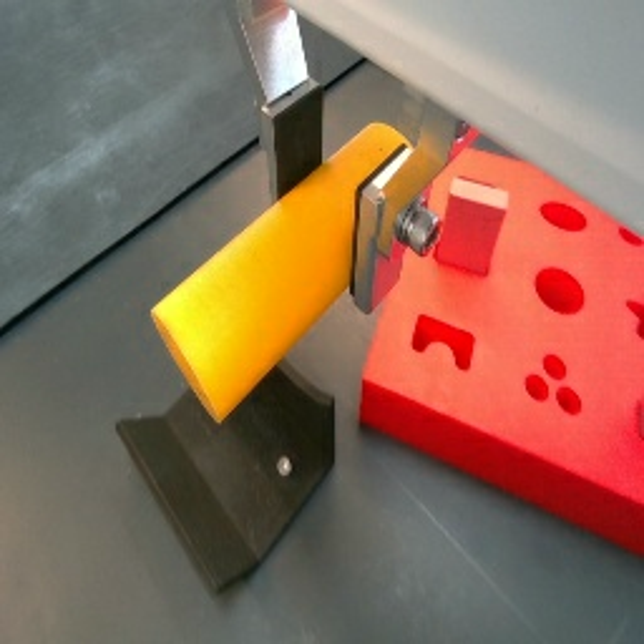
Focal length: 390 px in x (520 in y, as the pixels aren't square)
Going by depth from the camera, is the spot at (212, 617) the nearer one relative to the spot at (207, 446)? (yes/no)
yes

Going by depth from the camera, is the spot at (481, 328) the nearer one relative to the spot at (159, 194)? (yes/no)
yes

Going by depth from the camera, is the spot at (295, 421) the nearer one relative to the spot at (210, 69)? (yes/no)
yes

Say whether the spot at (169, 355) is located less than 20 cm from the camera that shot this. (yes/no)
no

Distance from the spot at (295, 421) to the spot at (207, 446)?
6.9 cm

